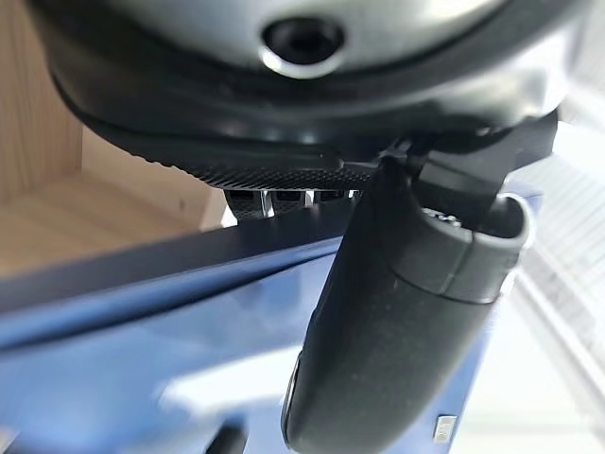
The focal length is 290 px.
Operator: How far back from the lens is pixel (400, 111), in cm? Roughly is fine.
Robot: 5 cm.
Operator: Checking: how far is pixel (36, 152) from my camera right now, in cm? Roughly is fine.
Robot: 50 cm.
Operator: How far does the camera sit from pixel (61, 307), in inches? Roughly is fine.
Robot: 4 in.
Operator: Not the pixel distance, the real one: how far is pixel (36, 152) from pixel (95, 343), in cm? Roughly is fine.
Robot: 60 cm.
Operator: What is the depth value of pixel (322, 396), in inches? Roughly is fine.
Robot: 3 in.
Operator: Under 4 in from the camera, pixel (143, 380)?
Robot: No.
